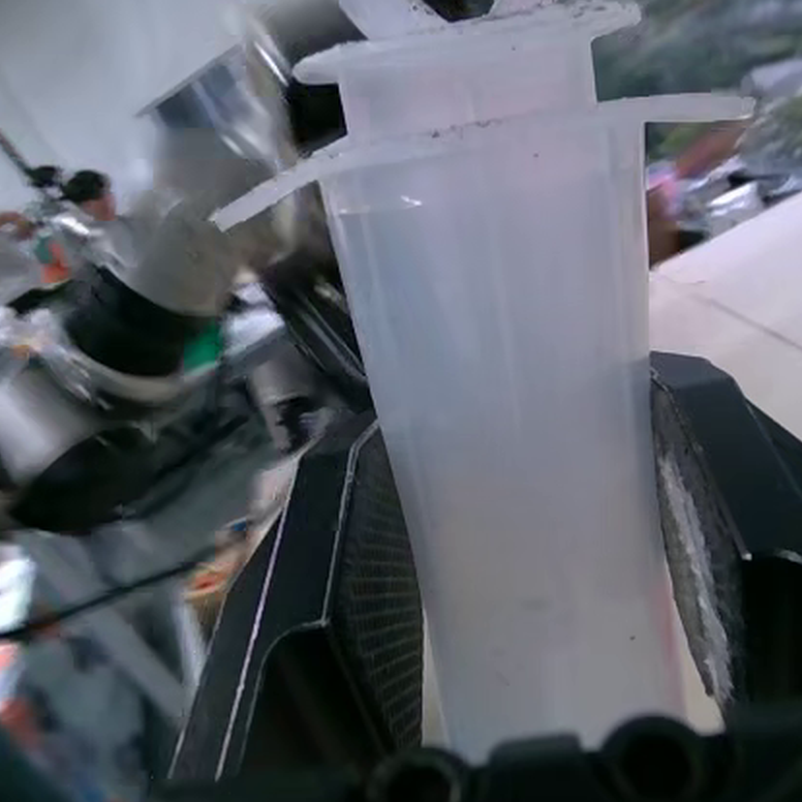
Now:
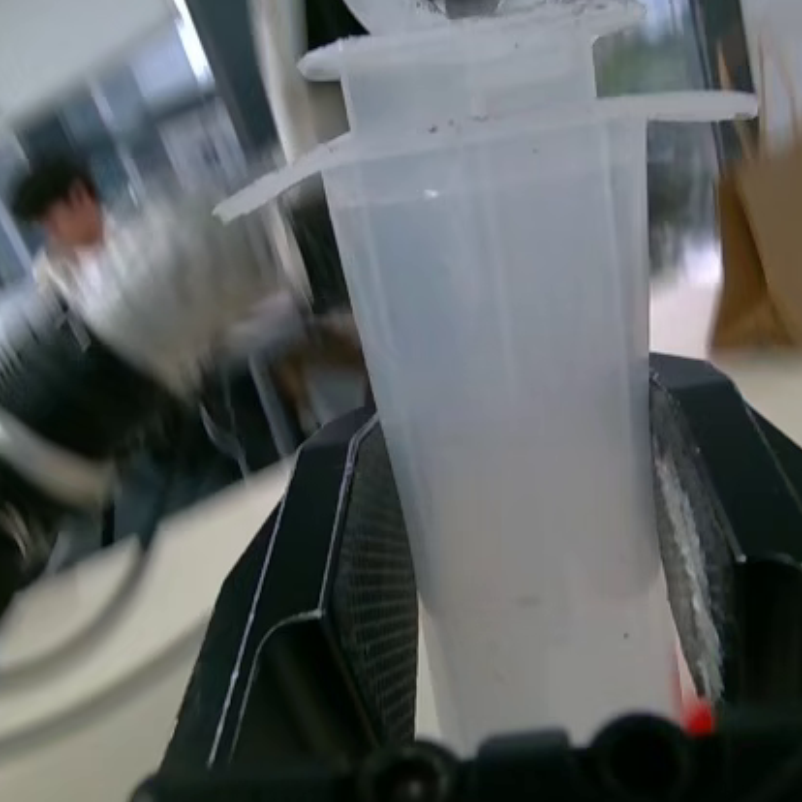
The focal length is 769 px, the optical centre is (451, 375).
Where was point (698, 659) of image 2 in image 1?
on the gripper
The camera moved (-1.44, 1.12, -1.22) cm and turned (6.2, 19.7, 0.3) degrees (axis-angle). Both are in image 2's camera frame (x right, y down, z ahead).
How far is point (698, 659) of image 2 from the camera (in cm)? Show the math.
In image 1: it moves with the camera, so can't triangulate
Estimated depth: about 7.5 cm
